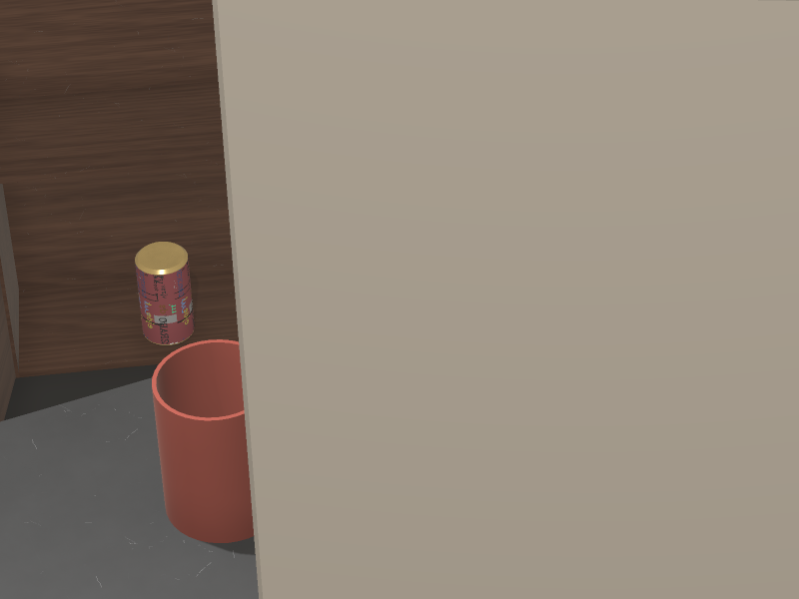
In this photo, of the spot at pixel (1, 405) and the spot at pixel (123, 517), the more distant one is the spot at pixel (1, 405).
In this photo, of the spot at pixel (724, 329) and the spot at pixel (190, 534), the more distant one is the spot at pixel (190, 534).
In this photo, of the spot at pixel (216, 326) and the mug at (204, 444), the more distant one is the spot at pixel (216, 326).
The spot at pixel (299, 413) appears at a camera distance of 1.06 metres.
